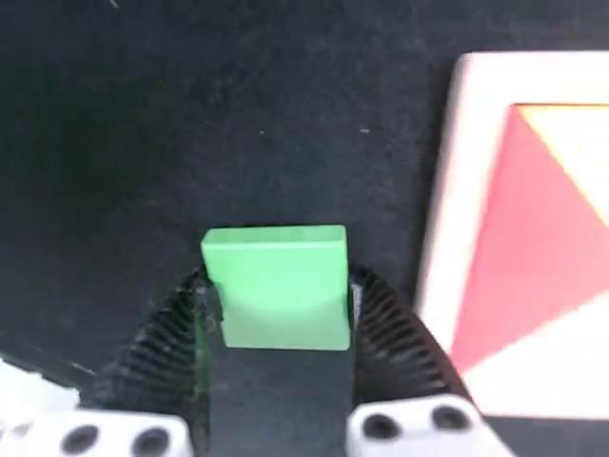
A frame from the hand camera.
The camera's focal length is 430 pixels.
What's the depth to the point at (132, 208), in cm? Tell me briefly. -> The camera depth at the point at (132, 208) is 13.3 cm.
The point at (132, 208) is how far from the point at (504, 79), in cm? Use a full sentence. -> A string stretched from the point at (504, 79) to the point at (132, 208) would measure 10.9 cm.
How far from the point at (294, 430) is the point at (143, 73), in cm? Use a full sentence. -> The distance of the point at (143, 73) from the point at (294, 430) is about 14.9 cm.
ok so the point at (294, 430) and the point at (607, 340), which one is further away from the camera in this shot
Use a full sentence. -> Of the pair the point at (294, 430) and the point at (607, 340), the one farther out is the point at (294, 430).
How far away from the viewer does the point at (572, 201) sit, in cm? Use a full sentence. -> Relative to the camera, the point at (572, 201) sits at a depth of 12.0 cm.
